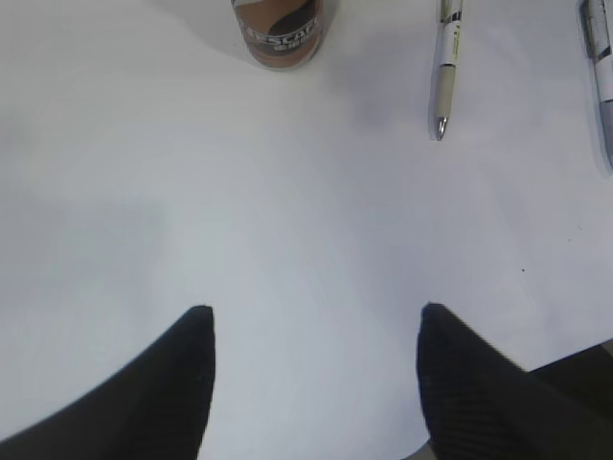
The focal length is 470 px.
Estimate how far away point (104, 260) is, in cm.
35.1
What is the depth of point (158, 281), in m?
0.350
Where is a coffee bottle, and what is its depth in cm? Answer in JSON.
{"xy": [282, 29], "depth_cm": 28.5}
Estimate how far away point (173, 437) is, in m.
0.090
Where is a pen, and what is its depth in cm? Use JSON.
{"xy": [443, 105], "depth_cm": 34.6}
